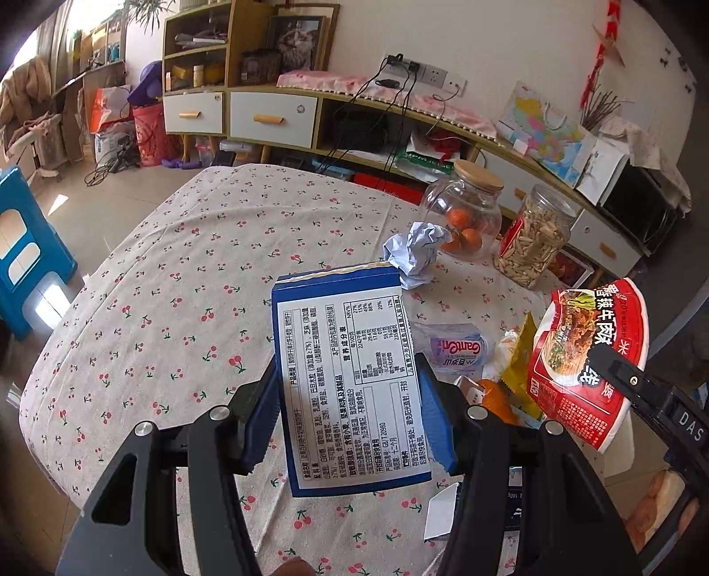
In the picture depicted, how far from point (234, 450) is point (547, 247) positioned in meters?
0.455

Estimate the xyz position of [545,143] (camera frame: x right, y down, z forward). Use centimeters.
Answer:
(79.0, -60.3, 75.9)

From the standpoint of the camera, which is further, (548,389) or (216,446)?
(548,389)

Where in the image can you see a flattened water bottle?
(452,350)

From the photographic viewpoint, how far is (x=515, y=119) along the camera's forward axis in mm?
773

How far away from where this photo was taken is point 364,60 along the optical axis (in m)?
0.813

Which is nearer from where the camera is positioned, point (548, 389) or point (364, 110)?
point (548, 389)

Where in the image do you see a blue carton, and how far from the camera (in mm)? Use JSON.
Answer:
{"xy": [348, 381], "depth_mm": 106}

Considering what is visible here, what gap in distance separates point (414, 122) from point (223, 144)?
776mm

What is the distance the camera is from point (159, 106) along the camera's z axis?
847 millimetres

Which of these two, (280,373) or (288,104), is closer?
(280,373)

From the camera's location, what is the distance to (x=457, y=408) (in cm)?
7.9

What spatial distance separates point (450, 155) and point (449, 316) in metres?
0.762

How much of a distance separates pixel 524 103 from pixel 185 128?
1.444 m

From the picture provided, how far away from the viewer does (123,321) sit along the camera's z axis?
0.756 feet

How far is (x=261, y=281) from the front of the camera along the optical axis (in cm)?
30.3

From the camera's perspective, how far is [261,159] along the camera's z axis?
3.240 feet

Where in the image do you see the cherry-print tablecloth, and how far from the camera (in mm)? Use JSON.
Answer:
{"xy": [146, 319], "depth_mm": 240}

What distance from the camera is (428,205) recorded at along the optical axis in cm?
38.9

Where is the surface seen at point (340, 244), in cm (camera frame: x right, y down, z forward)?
(-1.2, -6.6, 36.5)

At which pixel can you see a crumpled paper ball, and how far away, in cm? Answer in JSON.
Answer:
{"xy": [414, 255], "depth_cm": 30.2}
